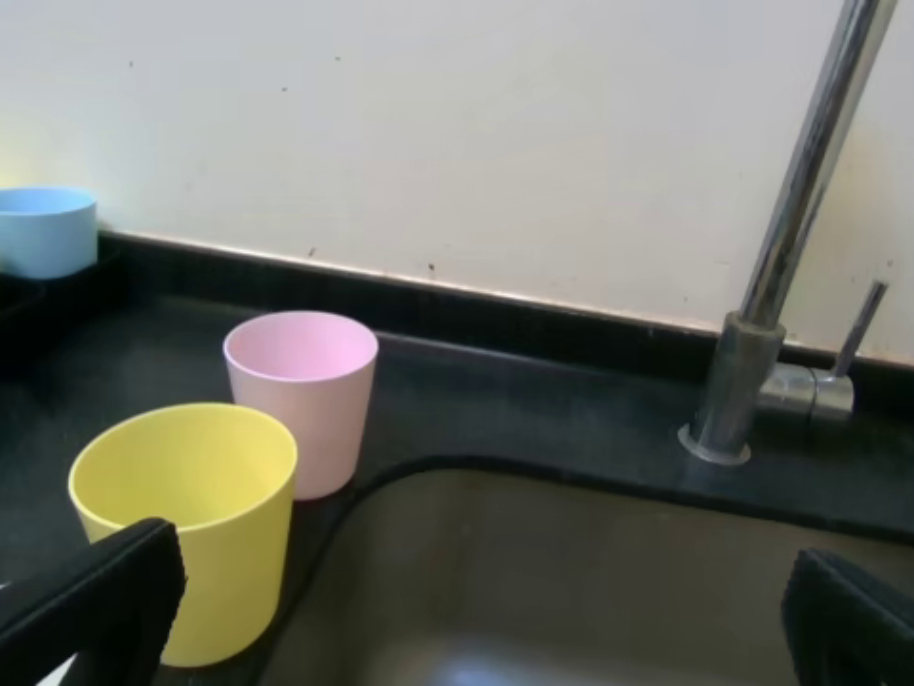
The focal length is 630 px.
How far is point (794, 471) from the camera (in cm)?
41.4
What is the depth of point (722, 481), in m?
0.391
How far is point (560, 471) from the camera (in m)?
0.381
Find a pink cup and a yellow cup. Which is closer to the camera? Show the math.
Pink cup: pixel (301, 353), depth ≈ 34.1 cm
Yellow cup: pixel (191, 465), depth ≈ 26.2 cm
Comparison: 26.2 < 34.1
Answer: yellow cup
